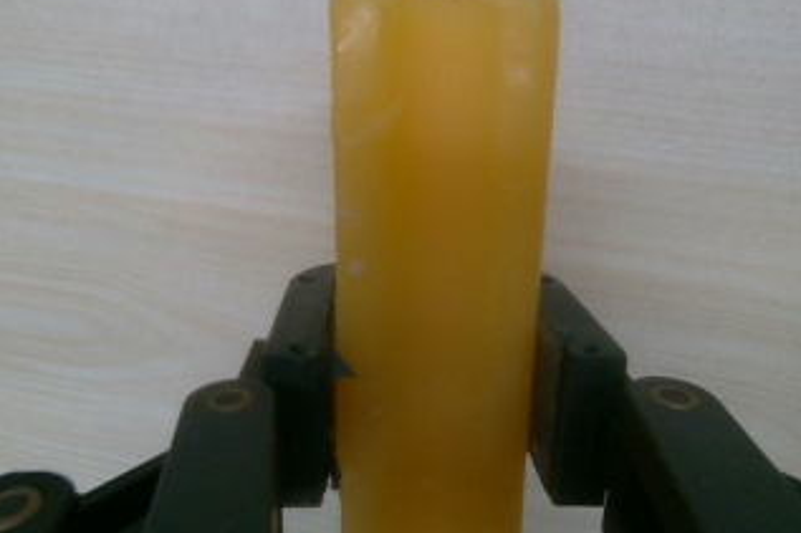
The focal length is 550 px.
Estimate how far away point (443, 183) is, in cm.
7.4
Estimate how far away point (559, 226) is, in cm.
15.6
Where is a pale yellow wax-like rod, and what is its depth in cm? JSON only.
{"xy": [443, 56], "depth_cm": 7.1}
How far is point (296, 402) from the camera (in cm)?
7.5
